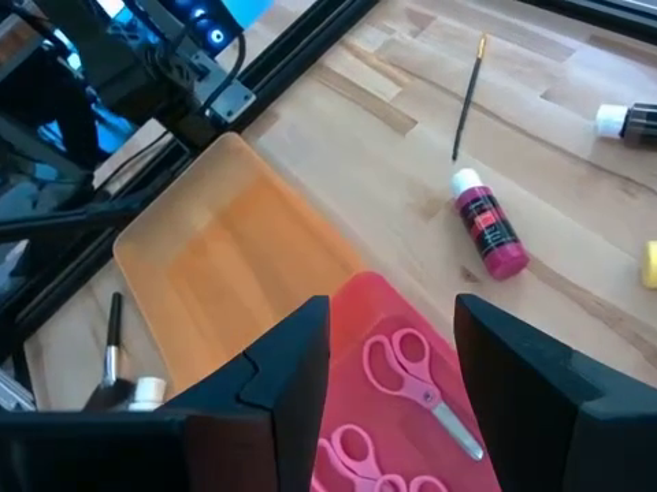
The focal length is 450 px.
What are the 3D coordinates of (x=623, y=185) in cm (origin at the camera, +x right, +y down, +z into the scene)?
(24.1, -5.0, 34.6)

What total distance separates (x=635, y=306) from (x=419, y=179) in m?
0.22

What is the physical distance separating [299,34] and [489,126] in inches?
12.60

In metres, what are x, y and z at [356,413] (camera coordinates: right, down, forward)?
(0.023, 0.136, 0.362)

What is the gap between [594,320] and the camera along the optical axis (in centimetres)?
31.4

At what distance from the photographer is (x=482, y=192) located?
1.203 feet

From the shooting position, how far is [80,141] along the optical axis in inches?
72.44

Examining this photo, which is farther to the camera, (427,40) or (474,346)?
(427,40)

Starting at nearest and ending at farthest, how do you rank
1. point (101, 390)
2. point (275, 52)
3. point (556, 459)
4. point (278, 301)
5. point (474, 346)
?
1. point (556, 459)
2. point (474, 346)
3. point (278, 301)
4. point (101, 390)
5. point (275, 52)

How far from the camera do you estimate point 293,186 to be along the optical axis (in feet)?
1.69

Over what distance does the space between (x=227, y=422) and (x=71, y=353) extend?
606 millimetres

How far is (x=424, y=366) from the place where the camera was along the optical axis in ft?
1.15

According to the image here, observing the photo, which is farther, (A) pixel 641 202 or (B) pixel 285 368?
(A) pixel 641 202

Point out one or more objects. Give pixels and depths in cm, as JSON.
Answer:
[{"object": "pink bottle", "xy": [490, 234], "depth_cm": 34.5}, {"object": "thin brush", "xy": [468, 100], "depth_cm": 45.4}]

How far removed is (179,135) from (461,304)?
0.52 m

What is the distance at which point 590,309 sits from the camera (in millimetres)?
318

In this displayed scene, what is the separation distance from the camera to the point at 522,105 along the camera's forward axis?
422 mm

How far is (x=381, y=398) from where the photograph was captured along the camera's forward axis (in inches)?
14.11
